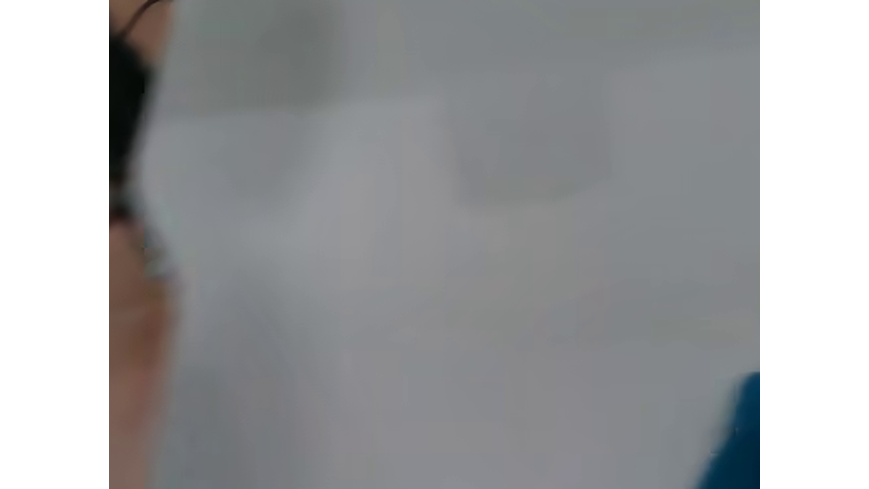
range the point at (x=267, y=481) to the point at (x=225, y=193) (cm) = 9.4
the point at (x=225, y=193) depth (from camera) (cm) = 30.0
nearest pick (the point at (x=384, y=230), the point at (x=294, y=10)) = point at (x=384, y=230)
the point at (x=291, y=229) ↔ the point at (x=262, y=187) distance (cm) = 2.0
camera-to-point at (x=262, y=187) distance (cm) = 29.6
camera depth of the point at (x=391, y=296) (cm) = 26.2
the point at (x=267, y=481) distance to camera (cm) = 24.6
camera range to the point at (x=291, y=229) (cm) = 28.4
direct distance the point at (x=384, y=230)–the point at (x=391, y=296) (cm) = 2.2
